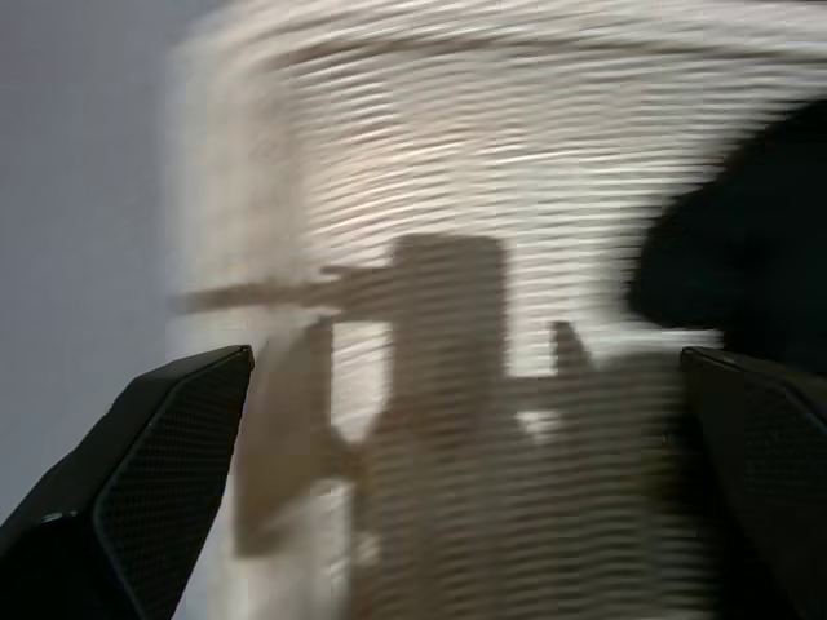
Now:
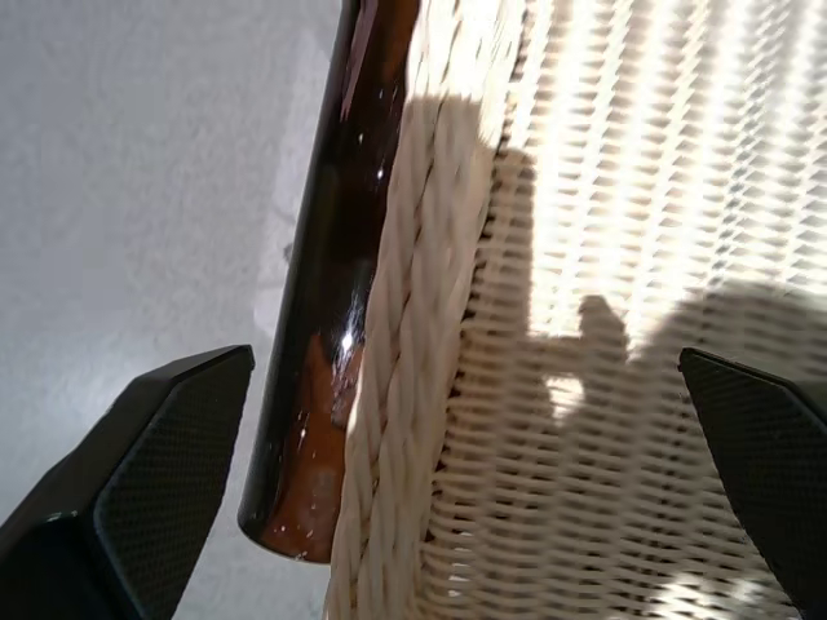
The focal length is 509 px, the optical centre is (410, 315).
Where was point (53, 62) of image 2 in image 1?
out of view
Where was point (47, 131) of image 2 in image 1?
out of view
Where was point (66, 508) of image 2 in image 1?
on the gripper
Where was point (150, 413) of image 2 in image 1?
on the gripper
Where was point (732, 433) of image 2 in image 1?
on the gripper
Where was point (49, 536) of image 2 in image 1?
on the gripper
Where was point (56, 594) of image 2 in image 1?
on the gripper
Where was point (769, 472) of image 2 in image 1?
on the gripper
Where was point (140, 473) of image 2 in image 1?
on the gripper
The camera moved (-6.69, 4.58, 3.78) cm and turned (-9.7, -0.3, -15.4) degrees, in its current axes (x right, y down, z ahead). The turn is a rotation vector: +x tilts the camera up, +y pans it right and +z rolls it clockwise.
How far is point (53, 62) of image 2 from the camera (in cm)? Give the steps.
In image 1: out of view, so can't triangulate
Estimated depth ≈ 46.7 cm
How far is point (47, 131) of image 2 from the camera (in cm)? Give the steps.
In image 1: out of view, so can't triangulate
Estimated depth ≈ 47.0 cm
